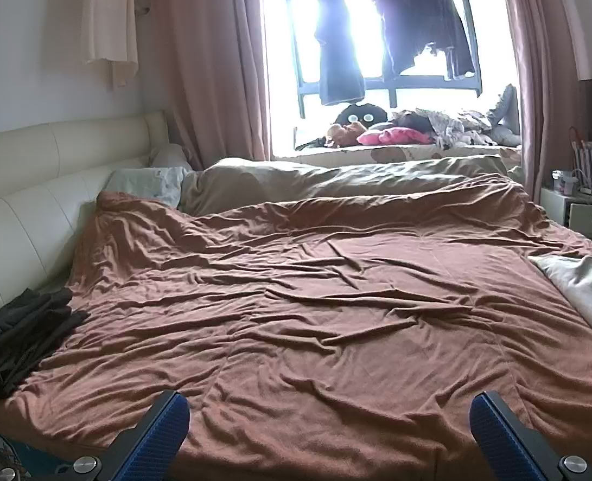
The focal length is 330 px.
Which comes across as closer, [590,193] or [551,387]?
[551,387]

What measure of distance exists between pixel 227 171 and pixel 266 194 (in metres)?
0.273

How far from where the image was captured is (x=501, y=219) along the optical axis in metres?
0.753

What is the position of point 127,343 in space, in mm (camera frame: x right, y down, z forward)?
(-241, 134, 413)

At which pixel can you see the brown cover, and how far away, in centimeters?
(333, 320), 39.9 centimeters

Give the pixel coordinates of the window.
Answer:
(368, 39)

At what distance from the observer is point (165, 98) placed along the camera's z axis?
1779mm

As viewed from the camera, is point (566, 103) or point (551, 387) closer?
point (551, 387)

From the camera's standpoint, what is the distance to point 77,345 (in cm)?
43.9

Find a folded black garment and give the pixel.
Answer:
(15, 334)

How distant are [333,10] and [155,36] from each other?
110.5cm

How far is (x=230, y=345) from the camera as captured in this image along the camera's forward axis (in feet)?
1.229

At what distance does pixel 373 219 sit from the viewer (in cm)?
86.0

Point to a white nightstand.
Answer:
(585,213)

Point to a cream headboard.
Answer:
(8, 201)

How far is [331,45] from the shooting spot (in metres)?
1.865

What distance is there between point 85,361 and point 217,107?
5.381 ft

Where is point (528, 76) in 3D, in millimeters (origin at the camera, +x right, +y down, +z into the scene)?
(1143, -918, 1270)

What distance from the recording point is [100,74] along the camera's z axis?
1466 millimetres

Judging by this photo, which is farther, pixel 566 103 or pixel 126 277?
pixel 566 103

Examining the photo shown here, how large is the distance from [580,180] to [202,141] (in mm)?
2043

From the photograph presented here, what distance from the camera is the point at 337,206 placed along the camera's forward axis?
884 millimetres
